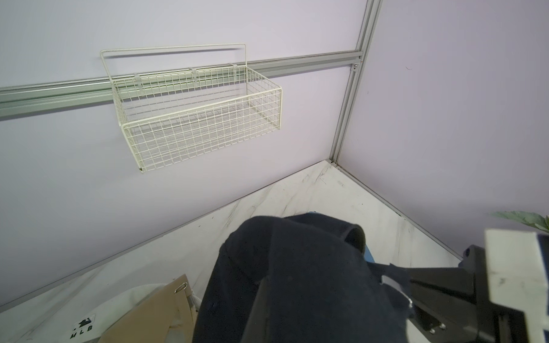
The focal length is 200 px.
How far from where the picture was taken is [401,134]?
0.677 meters

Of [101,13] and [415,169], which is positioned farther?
[415,169]

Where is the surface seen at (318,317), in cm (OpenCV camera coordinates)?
(1.5, 4.6, 6.9)

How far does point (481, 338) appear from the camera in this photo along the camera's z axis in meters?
0.138

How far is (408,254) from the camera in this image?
58.2 centimetres

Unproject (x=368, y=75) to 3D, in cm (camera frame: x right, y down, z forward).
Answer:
(32.4, -30.9, 70.5)

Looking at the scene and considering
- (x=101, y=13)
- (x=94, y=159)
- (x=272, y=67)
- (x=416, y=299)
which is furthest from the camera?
(x=272, y=67)

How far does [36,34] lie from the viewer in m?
0.293

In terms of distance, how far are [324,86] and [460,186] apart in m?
0.491

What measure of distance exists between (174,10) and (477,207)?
33.30 inches

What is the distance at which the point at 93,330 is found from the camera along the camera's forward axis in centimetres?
32.4

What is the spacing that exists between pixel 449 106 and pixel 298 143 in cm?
44.4

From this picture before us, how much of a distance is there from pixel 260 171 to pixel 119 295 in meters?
0.472

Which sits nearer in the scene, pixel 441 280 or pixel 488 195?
pixel 441 280

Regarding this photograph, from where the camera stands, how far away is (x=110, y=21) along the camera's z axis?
0.325 meters

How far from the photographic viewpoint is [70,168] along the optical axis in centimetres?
40.2

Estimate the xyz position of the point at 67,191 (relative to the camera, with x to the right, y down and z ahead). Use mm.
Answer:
(-420, 39, 419)

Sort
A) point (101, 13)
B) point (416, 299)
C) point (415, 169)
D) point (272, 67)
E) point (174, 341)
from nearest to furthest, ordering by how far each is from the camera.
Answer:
point (416, 299)
point (101, 13)
point (174, 341)
point (272, 67)
point (415, 169)

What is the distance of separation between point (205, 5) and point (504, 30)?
0.619 metres

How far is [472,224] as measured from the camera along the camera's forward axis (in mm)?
586

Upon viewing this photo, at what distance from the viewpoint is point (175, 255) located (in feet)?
1.779

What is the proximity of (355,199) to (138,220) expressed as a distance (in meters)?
0.679
